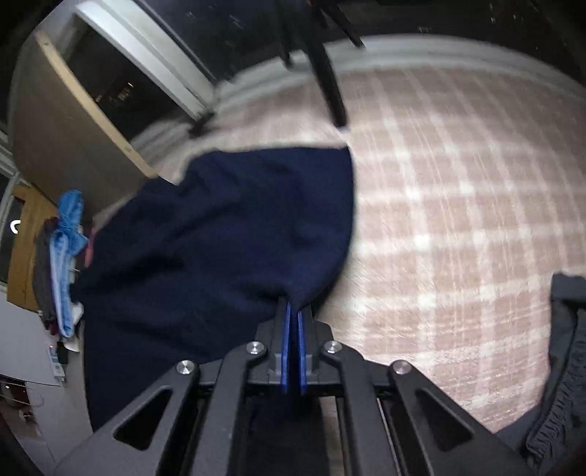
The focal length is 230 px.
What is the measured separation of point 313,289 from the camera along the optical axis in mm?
121

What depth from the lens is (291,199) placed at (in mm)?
157

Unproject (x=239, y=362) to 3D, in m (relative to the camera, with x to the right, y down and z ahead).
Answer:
(-0.018, 0.039, 0.066)

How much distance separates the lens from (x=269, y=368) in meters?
0.07

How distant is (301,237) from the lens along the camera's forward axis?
145mm

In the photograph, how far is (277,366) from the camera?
69 mm

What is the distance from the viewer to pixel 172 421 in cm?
3.9

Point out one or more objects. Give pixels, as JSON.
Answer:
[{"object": "pink checked cover", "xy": [458, 205]}, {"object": "black garment", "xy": [564, 366]}]

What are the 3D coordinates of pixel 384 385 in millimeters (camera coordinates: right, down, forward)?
(30, 45, 58)

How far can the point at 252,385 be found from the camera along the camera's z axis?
61 mm

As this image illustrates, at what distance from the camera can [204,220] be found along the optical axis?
0.18 metres
